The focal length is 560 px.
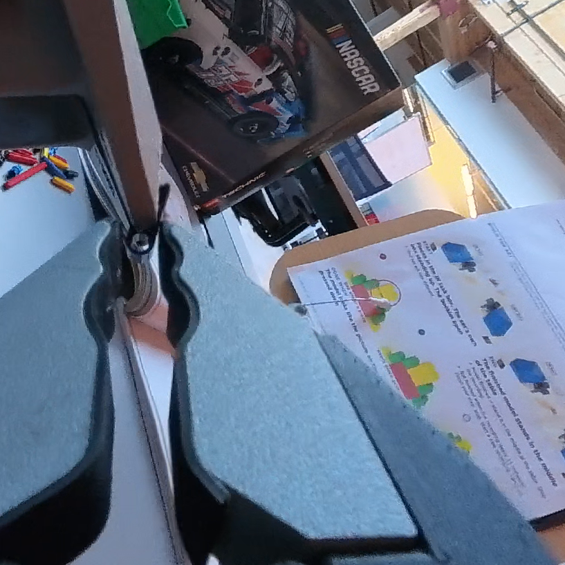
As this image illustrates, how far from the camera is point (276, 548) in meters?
0.067

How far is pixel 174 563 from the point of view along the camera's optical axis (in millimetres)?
305

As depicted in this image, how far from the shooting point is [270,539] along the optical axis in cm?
6.7

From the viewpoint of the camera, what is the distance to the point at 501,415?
58.2cm

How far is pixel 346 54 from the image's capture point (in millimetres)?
659

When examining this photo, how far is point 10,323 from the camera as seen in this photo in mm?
88

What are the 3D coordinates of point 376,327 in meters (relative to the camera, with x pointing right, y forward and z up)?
(0.084, 0.595, -0.045)

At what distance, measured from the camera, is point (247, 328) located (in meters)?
0.099

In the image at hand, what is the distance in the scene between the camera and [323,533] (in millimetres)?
68

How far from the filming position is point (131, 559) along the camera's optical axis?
270 mm
